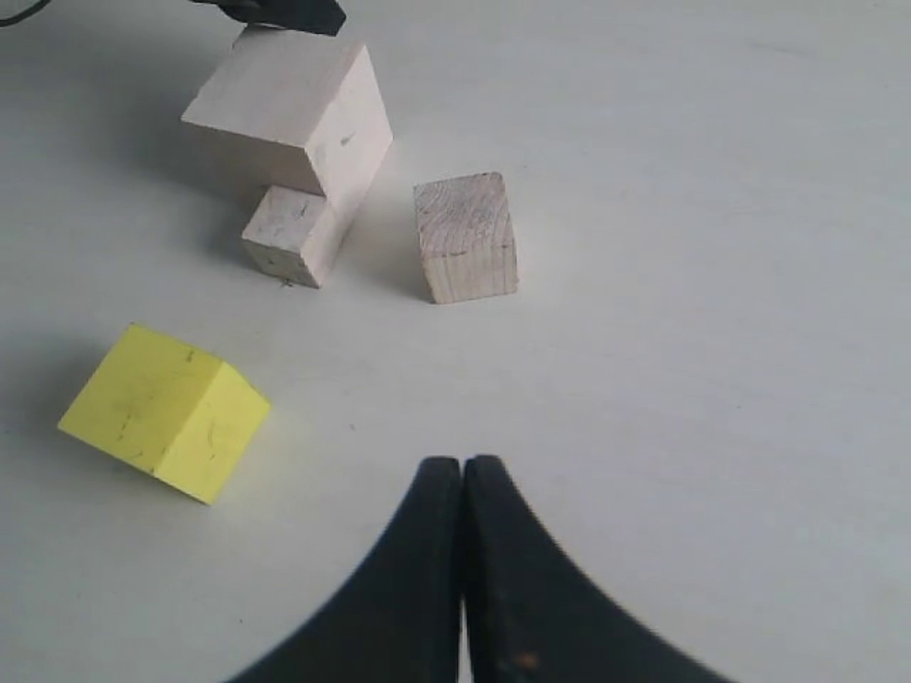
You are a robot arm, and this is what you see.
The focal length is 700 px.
By how much should the gripper move forward to bring its tips level with the yellow cube @ (162, 404), in millimeters? Tell me briefly.
Answer: Approx. 195 mm.
By how much should the gripper move forward to bring its tips level with the tiny wood cube @ (463, 212), in millimeters? Tell me briefly.
Answer: Approx. 266 mm.
left or right of the jaws: the yellow cube @ (162, 404)
Tell me briefly.
Answer: Easy: left.
how much do we shift the wrist sideways to center the fingers on the tiny wood cube @ (463, 212)
Use millimeters. Tell me briefly.
Answer: Something like 7 mm to the right.
